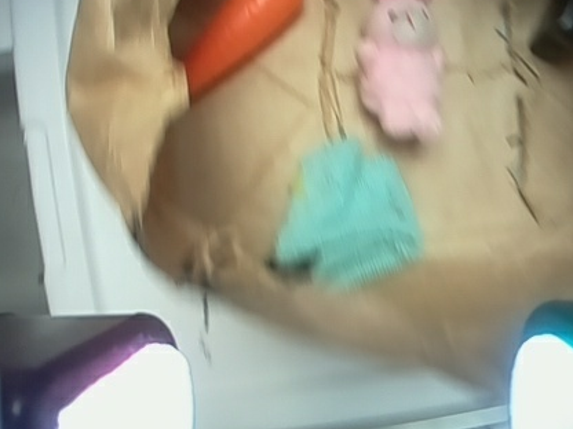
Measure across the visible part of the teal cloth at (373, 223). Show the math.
Actual size ~ 7.3 cm
Opposite edges: (292, 196), (420, 239)
Size in pixels = sqrt((420 - 292)**2 + (239 - 196)**2) = 135 px
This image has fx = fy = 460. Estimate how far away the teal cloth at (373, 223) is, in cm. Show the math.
Depth = focal length * actual size / size in pixels = 460 * 7.3 / 135 = 24.9 cm
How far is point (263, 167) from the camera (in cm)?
24.4
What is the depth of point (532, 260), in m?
0.238
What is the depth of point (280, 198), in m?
0.243
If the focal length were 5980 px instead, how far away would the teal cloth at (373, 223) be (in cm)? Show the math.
Depth = focal length * actual size / size in pixels = 5980 * 7.3 / 135 = 323.4 cm
